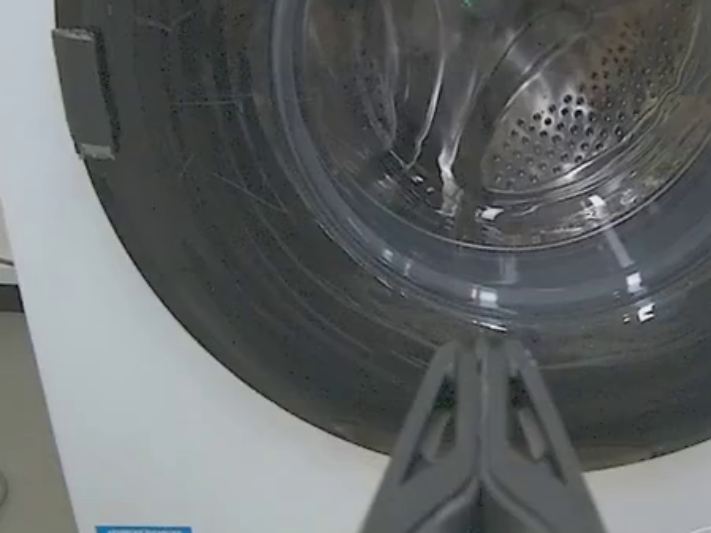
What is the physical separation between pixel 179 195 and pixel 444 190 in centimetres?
16.5

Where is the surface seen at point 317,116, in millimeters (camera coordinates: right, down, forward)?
(-21, -90, 485)

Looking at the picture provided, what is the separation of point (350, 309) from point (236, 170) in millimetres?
107

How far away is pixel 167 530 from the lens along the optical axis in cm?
60.7

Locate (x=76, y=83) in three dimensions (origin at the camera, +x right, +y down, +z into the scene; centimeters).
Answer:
(-13.4, -8.9, 41.6)

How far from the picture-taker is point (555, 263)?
527 millimetres

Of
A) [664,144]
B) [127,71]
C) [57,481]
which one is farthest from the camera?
[57,481]

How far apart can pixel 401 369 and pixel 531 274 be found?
0.115 m

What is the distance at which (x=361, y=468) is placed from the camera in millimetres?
566

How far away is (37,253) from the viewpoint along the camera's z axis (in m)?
0.502

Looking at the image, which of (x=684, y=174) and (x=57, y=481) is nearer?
(x=684, y=174)

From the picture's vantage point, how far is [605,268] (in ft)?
1.697

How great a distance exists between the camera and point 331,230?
49.8 cm

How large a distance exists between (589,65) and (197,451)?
37.4 centimetres

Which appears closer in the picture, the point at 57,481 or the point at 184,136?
the point at 184,136

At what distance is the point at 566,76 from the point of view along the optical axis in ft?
1.570

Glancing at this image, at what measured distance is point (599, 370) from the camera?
1.602ft

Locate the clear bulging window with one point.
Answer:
(551,29)
